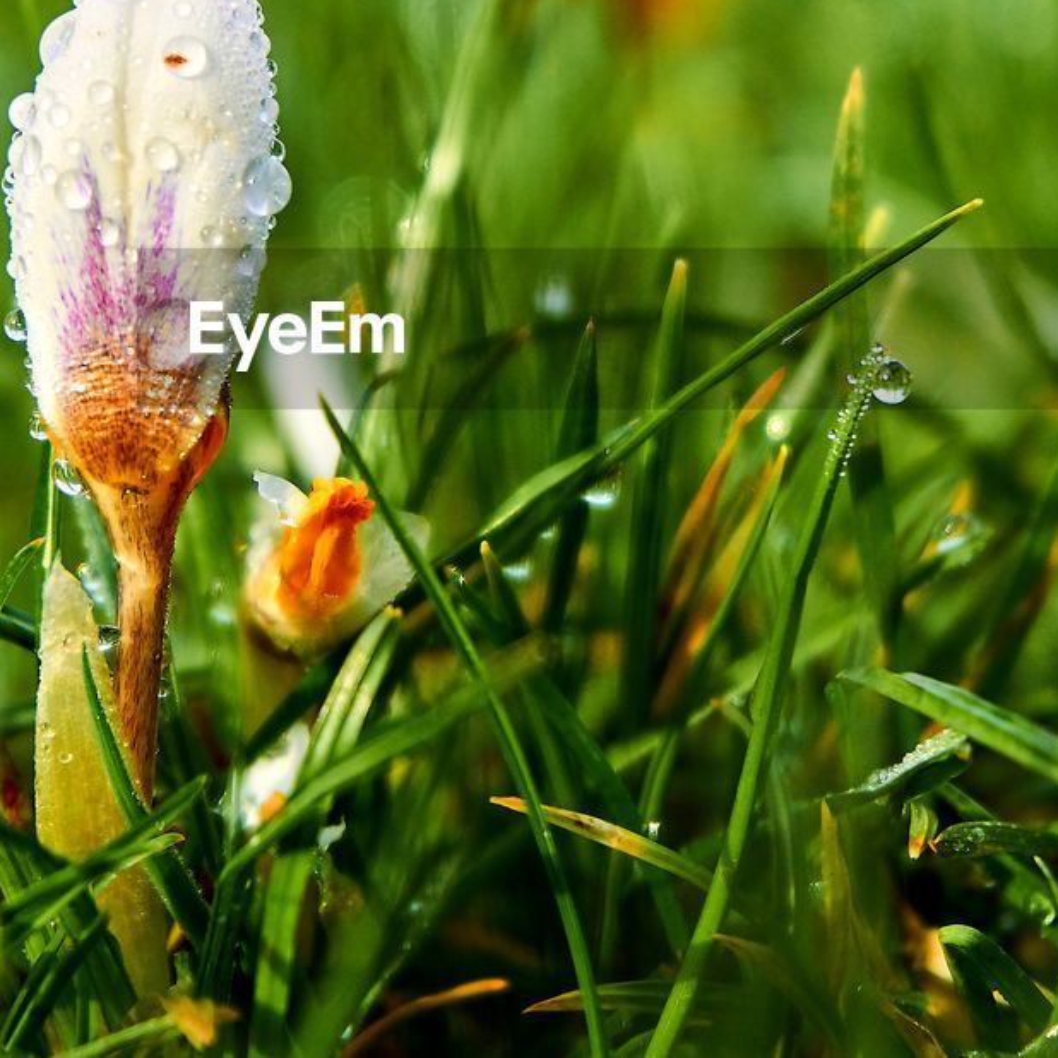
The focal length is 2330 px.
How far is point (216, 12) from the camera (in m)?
0.13
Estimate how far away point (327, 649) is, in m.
0.15
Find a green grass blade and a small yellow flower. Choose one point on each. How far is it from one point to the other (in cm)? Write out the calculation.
Green grass blade: at (760, 725), depth ≈ 13.7 cm
Small yellow flower: at (322, 565), depth ≈ 14.1 cm
Difference in the image plane ≈ 2.8 cm
Depth difference = 14.1 − 13.7 = 0.4 cm
Distance = √(difference in the image plane² + depth difference²) = √(2.8² + 0.4²) = 2.8 cm
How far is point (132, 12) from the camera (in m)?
0.13
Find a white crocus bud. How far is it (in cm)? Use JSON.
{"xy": [136, 274], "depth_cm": 12.9}
